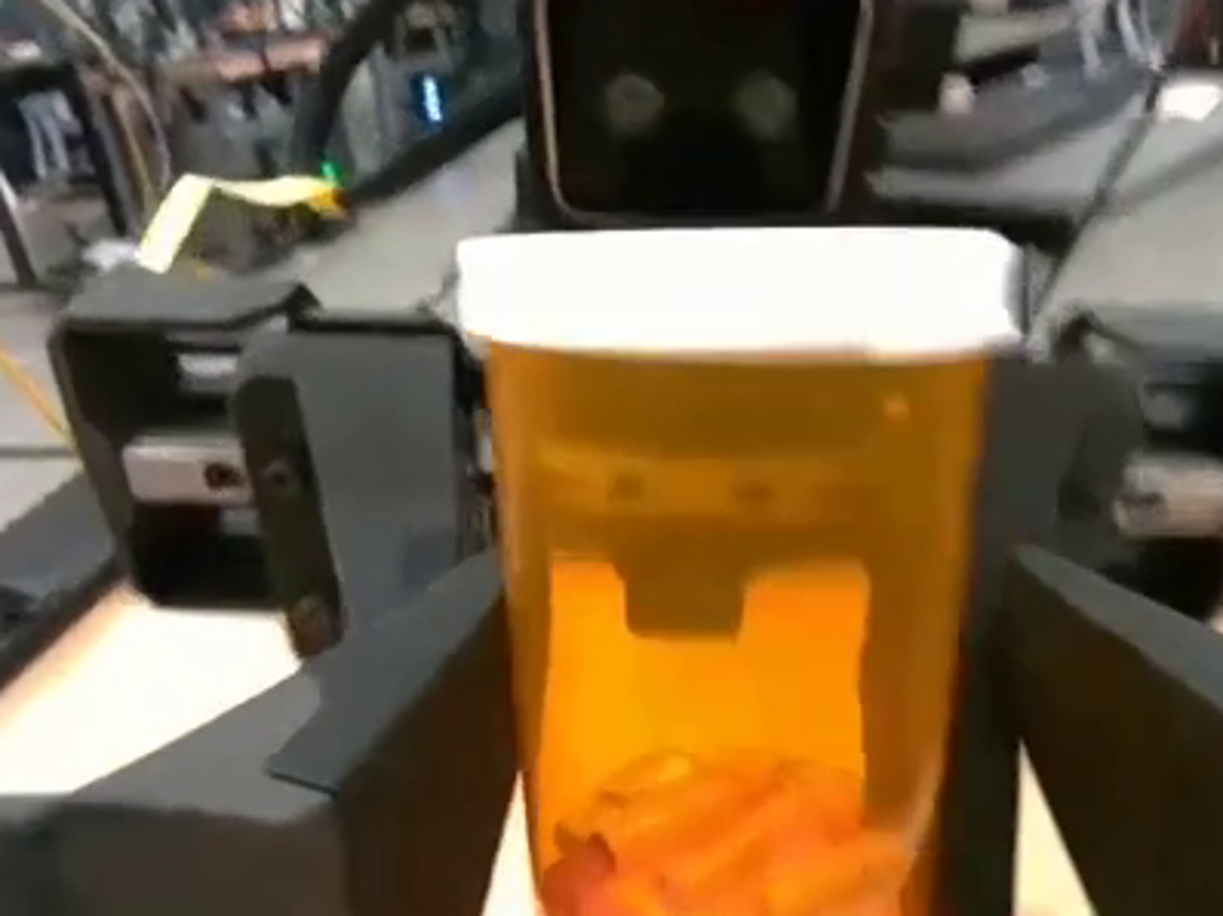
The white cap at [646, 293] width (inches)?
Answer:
Approx. 0.4 inches
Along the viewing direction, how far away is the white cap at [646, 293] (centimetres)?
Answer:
Approx. 7.8 centimetres
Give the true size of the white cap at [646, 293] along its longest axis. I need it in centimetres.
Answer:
Approx. 4.5 centimetres
